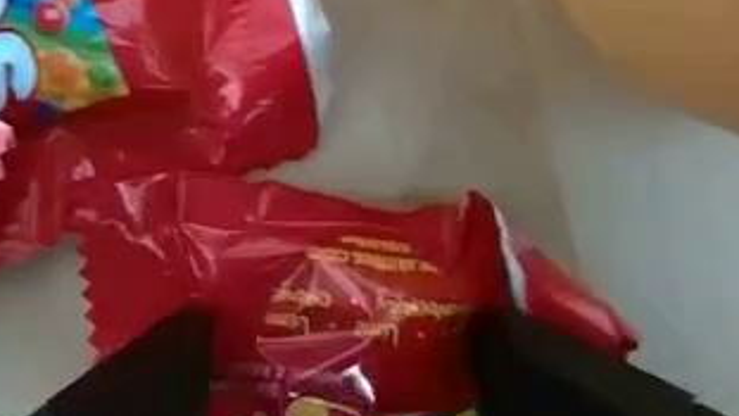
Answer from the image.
Input: Camera distance of the point at (58, 198)?
Options: 0.03 m | 0.08 m | 0.05 m
Output: 0.08 m
Input: Camera distance of the point at (597, 89)?
Options: 0.10 m | 0.06 m | 0.02 m | 0.03 m
Output: 0.10 m
Input: Camera distance of the point at (455, 93)?
Options: 0.21 m | 0.10 m
Output: 0.10 m
Input: Camera distance of the point at (105, 355)?
Options: 0.09 m | 0.14 m
Output: 0.09 m
Input: Camera distance of the point at (452, 46)?
Options: 0.10 m | 0.05 m
Output: 0.10 m
